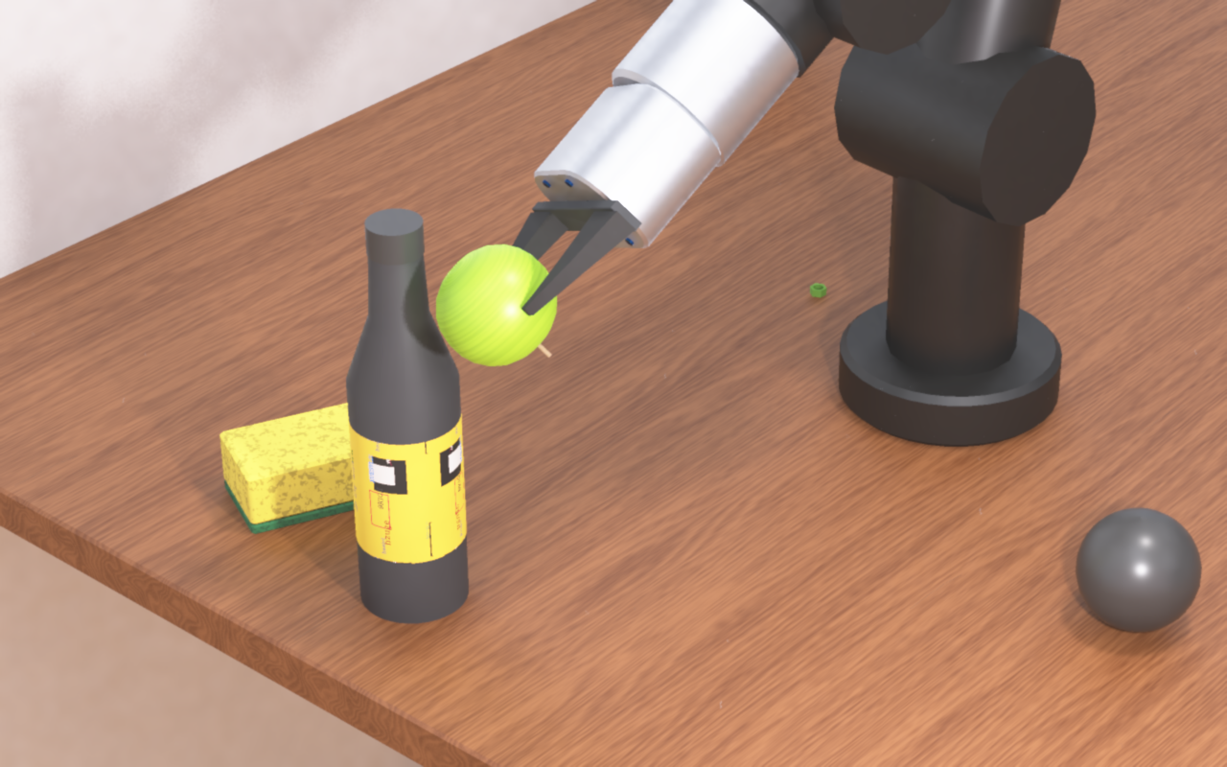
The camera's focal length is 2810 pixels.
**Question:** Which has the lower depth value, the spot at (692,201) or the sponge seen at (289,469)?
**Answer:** The sponge seen at (289,469)

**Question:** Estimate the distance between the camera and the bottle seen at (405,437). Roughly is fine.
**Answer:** 1.5 m

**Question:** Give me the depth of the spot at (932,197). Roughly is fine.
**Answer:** 1.6 m

